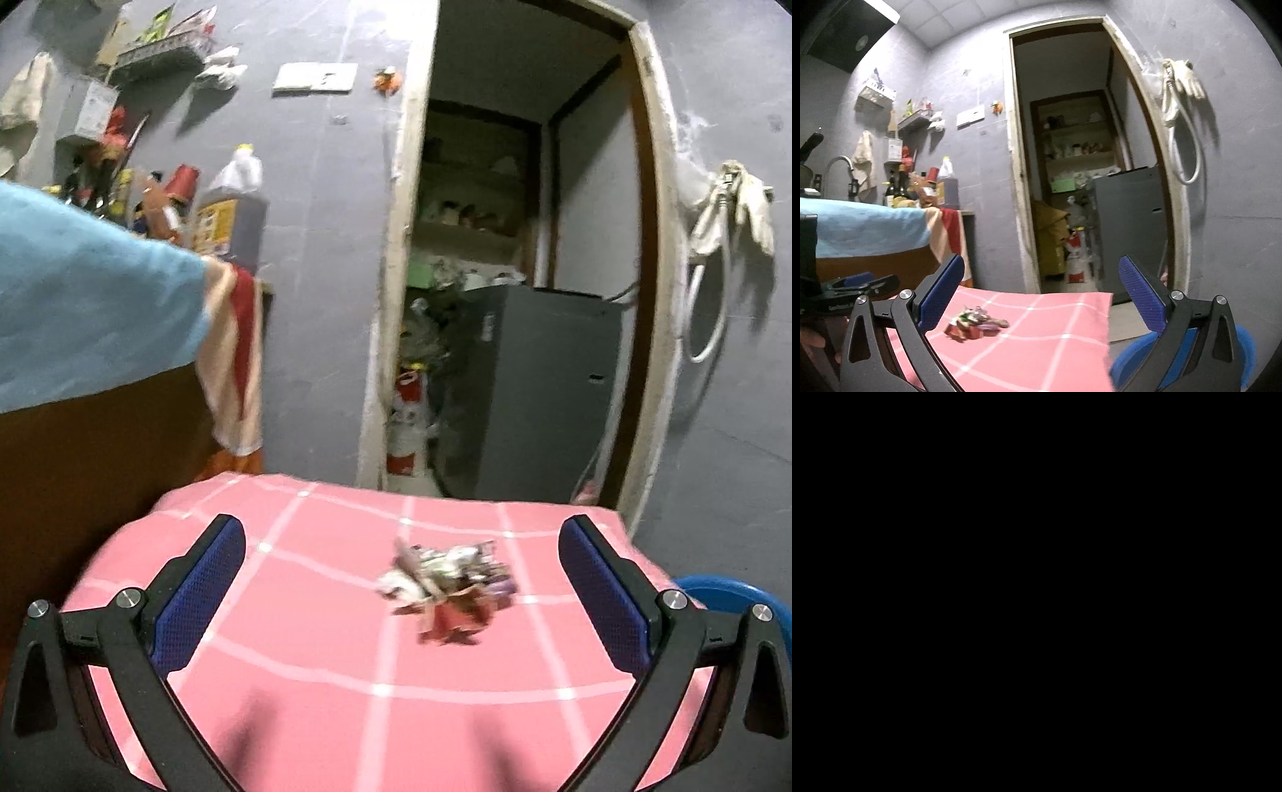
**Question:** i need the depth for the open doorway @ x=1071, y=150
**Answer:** Looks like 202 cm.

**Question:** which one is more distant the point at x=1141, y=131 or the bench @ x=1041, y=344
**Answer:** It's the point at x=1141, y=131.

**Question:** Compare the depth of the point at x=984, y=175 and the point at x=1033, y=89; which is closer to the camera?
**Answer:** That's the point at x=984, y=175.

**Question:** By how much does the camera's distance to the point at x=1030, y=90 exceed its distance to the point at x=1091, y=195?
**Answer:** Just about 75 cm.

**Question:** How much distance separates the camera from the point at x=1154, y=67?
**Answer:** The camera is 61 cm from the point at x=1154, y=67.

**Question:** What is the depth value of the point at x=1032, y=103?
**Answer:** Estimated at 211 cm.

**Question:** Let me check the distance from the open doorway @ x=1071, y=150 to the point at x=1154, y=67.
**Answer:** Estimated: 143 cm.

